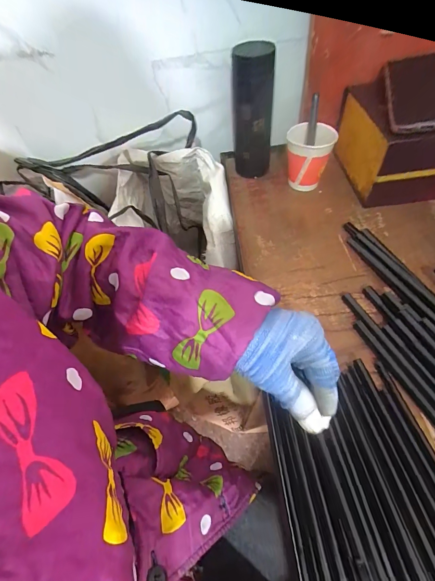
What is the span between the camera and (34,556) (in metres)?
0.132

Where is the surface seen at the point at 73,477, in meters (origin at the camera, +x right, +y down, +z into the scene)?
(-0.081, 0.105, 0.164)

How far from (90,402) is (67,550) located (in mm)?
86

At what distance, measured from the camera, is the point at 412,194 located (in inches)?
17.91

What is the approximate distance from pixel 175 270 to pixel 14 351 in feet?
0.406

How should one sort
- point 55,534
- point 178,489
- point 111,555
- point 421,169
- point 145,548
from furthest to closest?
point 421,169
point 178,489
point 145,548
point 111,555
point 55,534

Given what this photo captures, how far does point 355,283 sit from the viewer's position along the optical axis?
0.387 meters

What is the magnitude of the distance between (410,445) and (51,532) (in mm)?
304

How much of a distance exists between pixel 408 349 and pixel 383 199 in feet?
0.822

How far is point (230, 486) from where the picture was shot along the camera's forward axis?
0.366m

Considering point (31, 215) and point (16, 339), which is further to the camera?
point (31, 215)

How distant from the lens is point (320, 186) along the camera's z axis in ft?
1.653

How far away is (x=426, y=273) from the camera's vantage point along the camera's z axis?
0.390 metres

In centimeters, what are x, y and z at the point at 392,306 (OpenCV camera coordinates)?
(21.2, 1.9, 35.2)

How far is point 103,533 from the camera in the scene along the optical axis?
0.541 feet

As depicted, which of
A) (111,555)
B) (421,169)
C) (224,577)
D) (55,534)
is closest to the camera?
(55,534)

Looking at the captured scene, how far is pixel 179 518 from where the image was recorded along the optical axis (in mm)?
296

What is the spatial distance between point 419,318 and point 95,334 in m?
0.361

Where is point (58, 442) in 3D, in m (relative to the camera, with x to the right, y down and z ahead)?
(-0.092, 0.088, 0.168)

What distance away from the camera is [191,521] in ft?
0.992

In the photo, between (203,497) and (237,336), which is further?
(203,497)

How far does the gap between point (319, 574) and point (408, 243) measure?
0.413m
